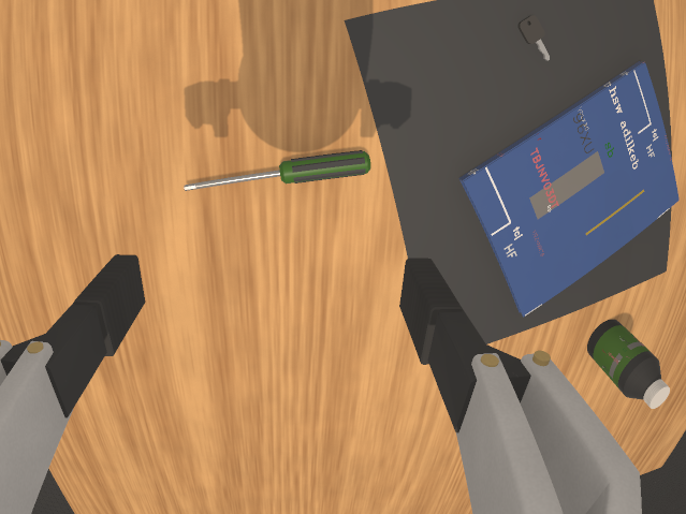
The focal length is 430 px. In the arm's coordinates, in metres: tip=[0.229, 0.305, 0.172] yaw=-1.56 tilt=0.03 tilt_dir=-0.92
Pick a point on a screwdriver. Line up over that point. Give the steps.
Screwdriver: at (305, 170)
Spot straight below the gripper: (279, 167)
Error right in the image ≈ 0.020 m
Error up in the image ≈ 0.002 m
Image right, in the arm's axes = (cos(yaw), sin(yaw)) = (cos(-1.56), sin(-1.56)) = (0.011, -1.000)
Image up, in the arm's axes = (-sin(yaw), cos(yaw)) = (1.000, 0.011)
Move = error right × image right + error up × image up = 0.020 × (0.011, -1.000) + 0.002 × (1.000, 0.011) = (0.002, -0.020) m
Target = tip + move = (0.229, 0.305) + (0.002, -0.020) = (0.231, 0.285) m
Distance to move = √(0.002² + (-0.020)²) = 0.02010 m
Already lined up (within 0.02 m)? 0.02010 ≥ 0.02, so no
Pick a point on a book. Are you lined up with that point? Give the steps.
Book: at (575, 188)
Spot straight below the gripper: (279, 167)
Error right in the image ≈ 0.279 m
Error up in the image ≈ -0.005 m
Image right, in the arm's axes = (cos(yaw), sin(yaw)) = (cos(-1.56), sin(-1.56)) = (0.011, -1.000)
Image up, in the arm's axes = (-sin(yaw), cos(yaw)) = (1.000, 0.011)
Move = error right × image right + error up × image up = 0.279 × (0.011, -1.000) + (-0.005) × (1.000, 0.011) = (-0.002, -0.279) m
Target = tip + move = (0.229, 0.305) + (-0.002, -0.279) = (0.227, 0.026) m
Distance to move = √((-0.002)² + (-0.279)²) = 0.279 m
Lined up (within 0.02 m)? 0.279 ≥ 0.02, so no
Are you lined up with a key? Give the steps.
Key: at (534, 33)
Spot straight below the gripper: (279, 167)
Error right in the image ≈ 0.218 m
Error up in the image ≈ 0.130 m
Image right, in the arm's axes = (cos(yaw), sin(yaw)) = (cos(-1.56), sin(-1.56)) = (0.011, -1.000)
Image up, in the arm's axes = (-sin(yaw), cos(yaw)) = (1.000, 0.011)
Move = error right × image right + error up × image up = 0.218 × (0.011, -1.000) + 0.130 × (1.000, 0.011) = (0.132, -0.217) m
Target = tip + move = (0.229, 0.305) + (0.132, -0.217) = (0.361, 0.088) m
Distance to move = √(0.132² + (-0.217)²) = 0.254 m
Lined up (within 0.02 m)? 0.254 ≥ 0.02, so no
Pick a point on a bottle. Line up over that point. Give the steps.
Bottle: at (628, 363)
Spot straight below the gripper: (279, 167)
Error right in the image ≈ 0.372 m
Error up in the image ≈ -0.174 m
Image right, in the arm's axes = (cos(yaw), sin(yaw)) = (cos(-1.56), sin(-1.56)) = (0.011, -1.000)
Image up, in the arm's axes = (-sin(yaw), cos(yaw)) = (1.000, 0.011)
Move = error right × image right + error up × image up = 0.372 × (0.011, -1.000) + (-0.174) × (1.000, 0.011) = (-0.170, -0.374) m
Target = tip + move = (0.229, 0.305) + (-0.170, -0.374) = (0.059, -0.069) m
Distance to move = √((-0.170)² + (-0.374)²) = 0.411 m
Already lined up (within 0.02 m)? 0.411 ≥ 0.02, so no
